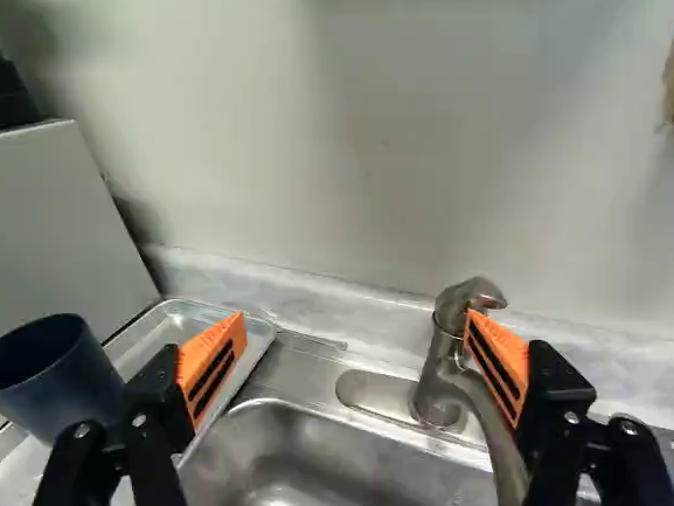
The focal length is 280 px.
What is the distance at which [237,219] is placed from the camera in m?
0.437

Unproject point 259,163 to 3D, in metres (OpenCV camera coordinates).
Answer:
(-0.101, -0.118, 0.373)

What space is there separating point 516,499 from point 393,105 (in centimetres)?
31.2

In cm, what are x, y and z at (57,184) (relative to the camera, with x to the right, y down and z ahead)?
(-33.6, -8.3, 34.7)

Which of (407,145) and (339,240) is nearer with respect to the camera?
(407,145)

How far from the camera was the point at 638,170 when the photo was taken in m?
0.235

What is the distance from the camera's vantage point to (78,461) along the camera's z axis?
93mm

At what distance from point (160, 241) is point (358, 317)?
0.391 meters

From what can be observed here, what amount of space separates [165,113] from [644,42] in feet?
1.666

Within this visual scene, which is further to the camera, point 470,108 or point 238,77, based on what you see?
point 238,77

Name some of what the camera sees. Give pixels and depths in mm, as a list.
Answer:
- tray [154, 334]: 473 mm

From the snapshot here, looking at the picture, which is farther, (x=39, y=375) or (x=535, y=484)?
(x=39, y=375)

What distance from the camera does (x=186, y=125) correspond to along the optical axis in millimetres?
383

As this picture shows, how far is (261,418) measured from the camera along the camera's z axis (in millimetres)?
368

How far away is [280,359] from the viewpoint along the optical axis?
1.375 feet

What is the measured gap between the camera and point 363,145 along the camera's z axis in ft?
1.031

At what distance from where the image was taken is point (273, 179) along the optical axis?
378mm

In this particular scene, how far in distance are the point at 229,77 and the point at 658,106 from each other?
0.419 m
